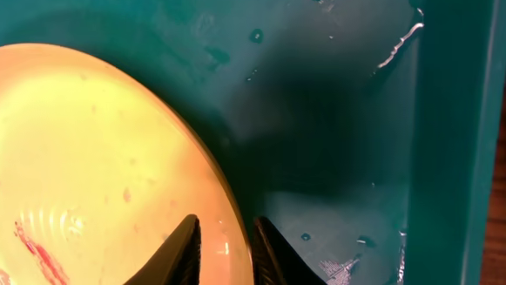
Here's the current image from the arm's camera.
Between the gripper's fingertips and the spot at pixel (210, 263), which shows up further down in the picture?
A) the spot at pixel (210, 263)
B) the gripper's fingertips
A)
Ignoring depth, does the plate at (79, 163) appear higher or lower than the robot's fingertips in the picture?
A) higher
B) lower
A)
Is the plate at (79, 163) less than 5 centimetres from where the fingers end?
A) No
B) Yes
A)
